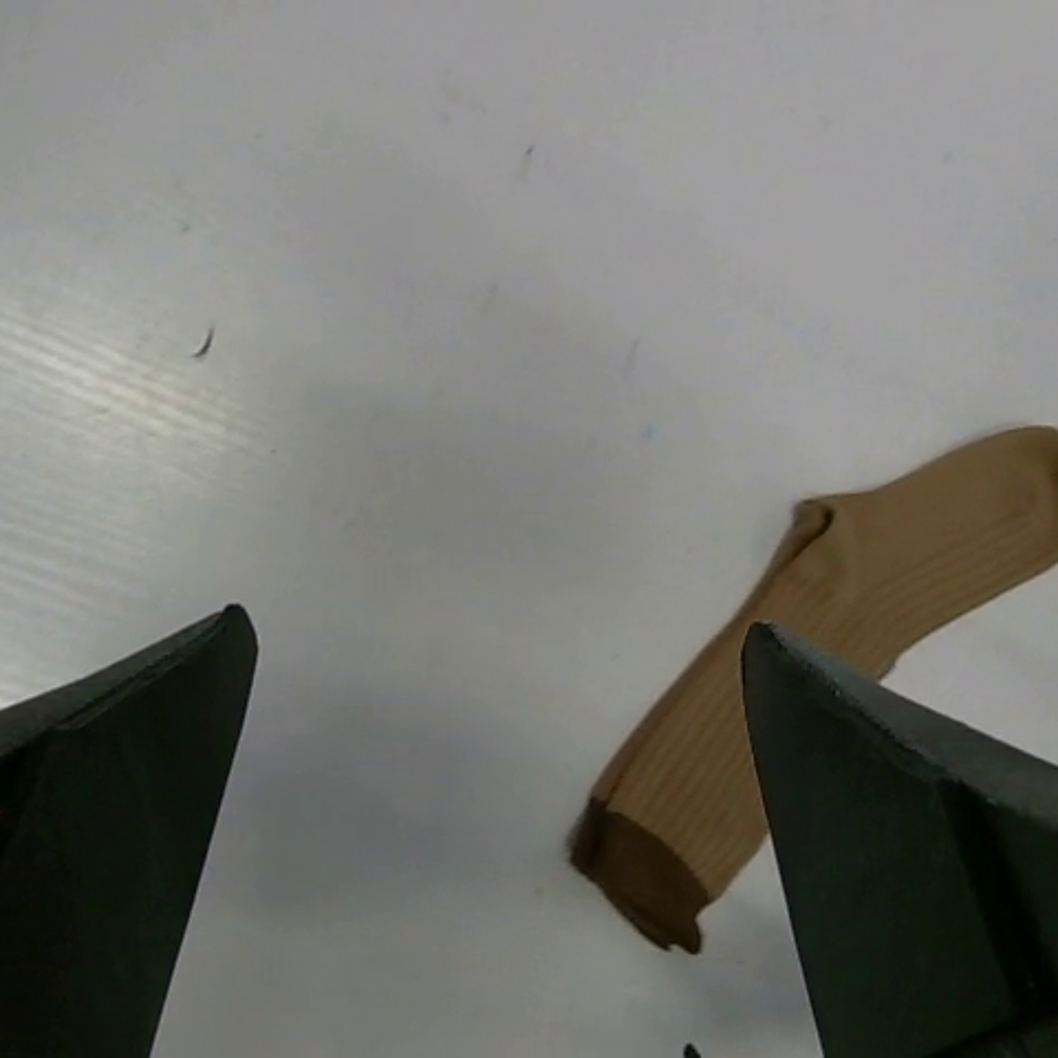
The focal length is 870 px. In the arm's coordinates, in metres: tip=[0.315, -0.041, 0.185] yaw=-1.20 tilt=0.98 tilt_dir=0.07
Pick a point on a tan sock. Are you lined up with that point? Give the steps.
Tan sock: at (878, 567)
Spot straight below the gripper: (319, 597)
Error right in the image ≈ 0.254 m
Error up in the image ≈ 0.013 m
Image right, in the arm's axes = (cos(yaw), sin(yaw)) = (cos(-1.20), sin(-1.20)) = (0.362, -0.932)
Image up, in the arm's axes = (-sin(yaw), cos(yaw)) = (0.932, 0.362)
Move = error right × image right + error up × image up = 0.254 × (0.362, -0.932) + 0.013 × (0.932, 0.362) = (0.104, -0.232) m
Target = tip + move = (0.315, -0.041) + (0.104, -0.232) = (0.419, -0.273) m
Length of the move = √(0.104² + (-0.232)²) = 0.254 m
Lined up (within 0.02 m)? 0.254 ≥ 0.02, so no
